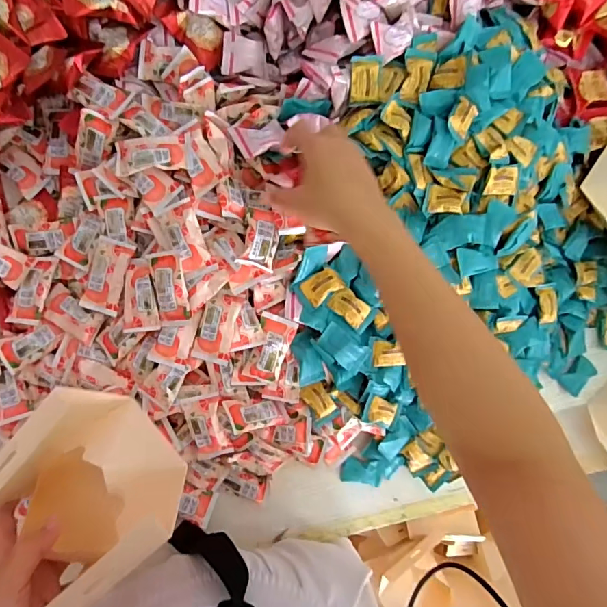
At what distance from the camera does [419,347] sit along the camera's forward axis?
1.140 ft

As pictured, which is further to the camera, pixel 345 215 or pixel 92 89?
pixel 92 89

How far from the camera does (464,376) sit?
1.076 ft

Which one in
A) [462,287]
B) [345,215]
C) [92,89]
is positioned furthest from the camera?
[462,287]

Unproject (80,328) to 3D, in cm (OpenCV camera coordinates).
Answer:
(-23.0, 2.6, 44.5)

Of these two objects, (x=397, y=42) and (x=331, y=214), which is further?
(x=397, y=42)

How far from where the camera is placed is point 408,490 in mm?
560

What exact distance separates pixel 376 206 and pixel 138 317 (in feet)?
0.822

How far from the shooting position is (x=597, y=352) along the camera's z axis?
0.633 meters

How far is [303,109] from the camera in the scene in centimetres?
47.1

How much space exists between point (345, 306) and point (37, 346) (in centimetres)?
32.7

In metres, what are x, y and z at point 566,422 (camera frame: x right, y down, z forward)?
(0.339, 0.155, 0.628)

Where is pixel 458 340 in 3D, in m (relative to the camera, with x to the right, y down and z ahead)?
(0.107, 0.026, 0.330)

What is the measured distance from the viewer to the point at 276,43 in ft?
1.592

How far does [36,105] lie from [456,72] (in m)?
0.449

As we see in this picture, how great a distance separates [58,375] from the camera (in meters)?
0.448

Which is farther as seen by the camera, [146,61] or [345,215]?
[146,61]

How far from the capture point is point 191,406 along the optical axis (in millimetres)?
460

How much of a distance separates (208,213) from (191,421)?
0.214 metres

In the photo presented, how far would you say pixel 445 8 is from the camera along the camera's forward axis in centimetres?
49.4

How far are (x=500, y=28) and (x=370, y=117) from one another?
6.81 inches

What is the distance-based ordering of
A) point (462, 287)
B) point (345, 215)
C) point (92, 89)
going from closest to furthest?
point (345, 215), point (92, 89), point (462, 287)

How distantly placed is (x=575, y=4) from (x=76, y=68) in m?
0.558
